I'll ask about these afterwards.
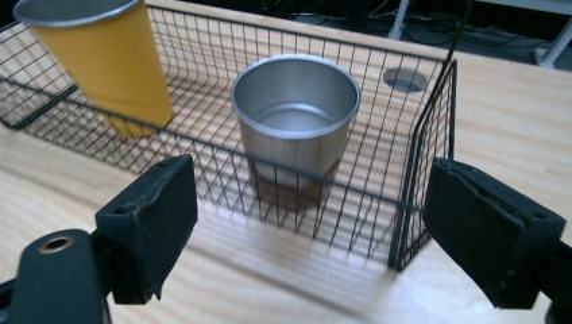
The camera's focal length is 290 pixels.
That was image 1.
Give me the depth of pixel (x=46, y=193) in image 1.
Around 23.8 centimeters
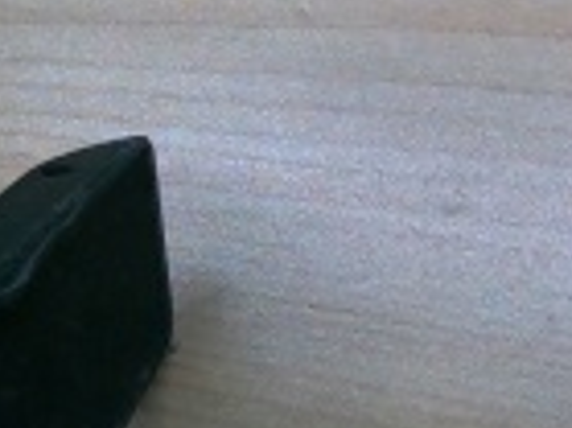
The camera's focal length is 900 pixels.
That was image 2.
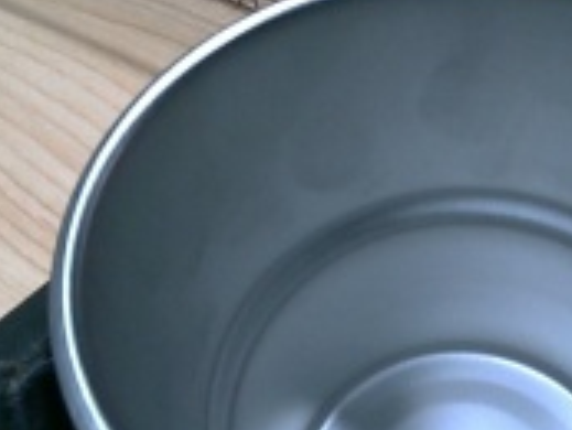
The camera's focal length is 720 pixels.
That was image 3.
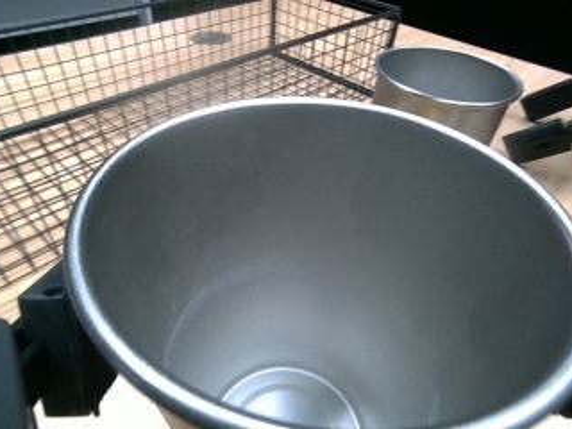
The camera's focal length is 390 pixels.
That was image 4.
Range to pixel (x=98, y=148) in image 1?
Around 26.8 centimeters
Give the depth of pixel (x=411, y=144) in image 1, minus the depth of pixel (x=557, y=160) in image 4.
-4.9 centimeters
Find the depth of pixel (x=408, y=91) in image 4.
Around 19.8 centimeters
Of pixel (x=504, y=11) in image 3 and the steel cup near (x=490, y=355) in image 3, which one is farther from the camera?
The steel cup near (x=490, y=355) in image 3
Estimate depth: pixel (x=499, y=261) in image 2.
Around 10.3 centimeters
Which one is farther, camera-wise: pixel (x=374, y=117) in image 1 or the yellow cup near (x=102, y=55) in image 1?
Pixel (x=374, y=117) in image 1
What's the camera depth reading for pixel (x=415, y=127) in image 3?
Around 8.9 centimeters
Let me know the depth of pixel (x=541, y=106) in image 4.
Around 35.2 centimeters
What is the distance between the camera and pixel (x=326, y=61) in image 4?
Around 43.2 centimeters
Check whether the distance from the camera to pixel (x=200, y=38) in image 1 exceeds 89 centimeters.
No
